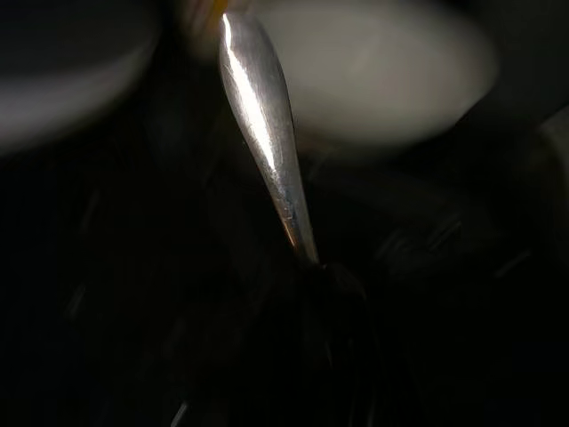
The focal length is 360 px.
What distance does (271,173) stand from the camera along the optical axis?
9.1 cm

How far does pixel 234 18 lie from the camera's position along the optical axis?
0.095 meters

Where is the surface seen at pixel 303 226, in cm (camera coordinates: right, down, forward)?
(0.4, 0.3, 8.8)

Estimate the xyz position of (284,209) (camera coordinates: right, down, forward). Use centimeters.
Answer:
(-0.1, -0.1, 8.9)

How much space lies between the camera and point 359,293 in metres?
0.087

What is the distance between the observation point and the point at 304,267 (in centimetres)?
8.6

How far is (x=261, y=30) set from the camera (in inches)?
3.90

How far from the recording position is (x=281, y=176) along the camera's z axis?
9.0cm

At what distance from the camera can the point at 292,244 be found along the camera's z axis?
0.290 ft

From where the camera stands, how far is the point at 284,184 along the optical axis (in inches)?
3.53

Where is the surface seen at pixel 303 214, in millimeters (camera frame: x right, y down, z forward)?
(4, 0, 89)

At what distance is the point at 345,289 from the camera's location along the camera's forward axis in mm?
85
